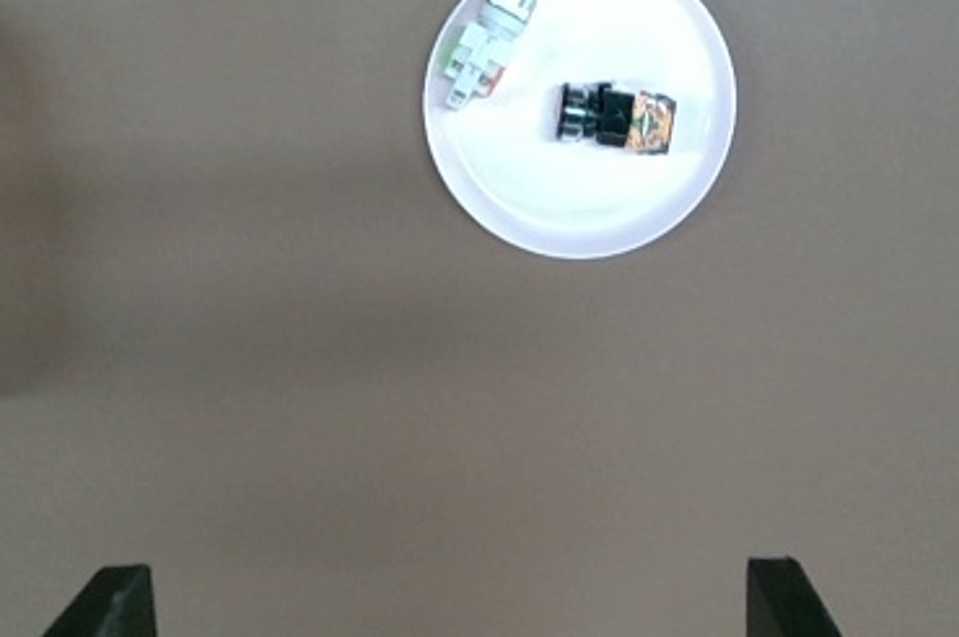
How far must you still advance to be level with the switch near (615, 117)? A rough figure will do.
43 centimetres
sideways + vertical offset from gripper axis to the switch near (615, 117)
A rough figure will do.
7 centimetres to the right, then 7 centimetres up
